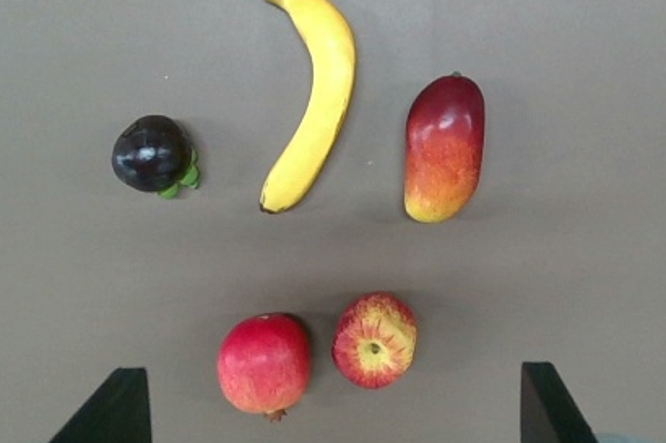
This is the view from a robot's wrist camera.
1. Suppose the picture is mirrored left-to-right. Is the dark purple fruit at (155, 158) then to the left or right of the apple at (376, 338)?
right
2. If this photo were turned upside down, which would then appear higher in it: the yellow banana or the apple?
the apple
3. In Hebrew reading order, which of the dark purple fruit at (155, 158) or the apple would be read first?
the apple
